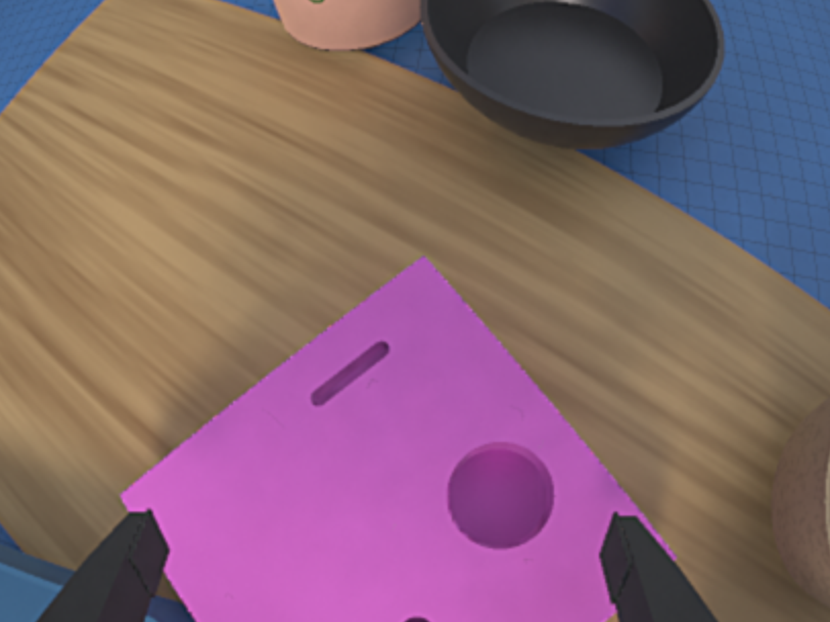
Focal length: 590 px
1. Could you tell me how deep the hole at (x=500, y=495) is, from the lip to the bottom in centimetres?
About 2 cm
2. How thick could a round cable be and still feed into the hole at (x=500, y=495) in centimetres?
About 3 cm
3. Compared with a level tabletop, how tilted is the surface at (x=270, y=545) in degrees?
About 0°
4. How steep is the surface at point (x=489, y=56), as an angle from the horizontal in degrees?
About 0°
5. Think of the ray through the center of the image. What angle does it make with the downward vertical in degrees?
About 20°
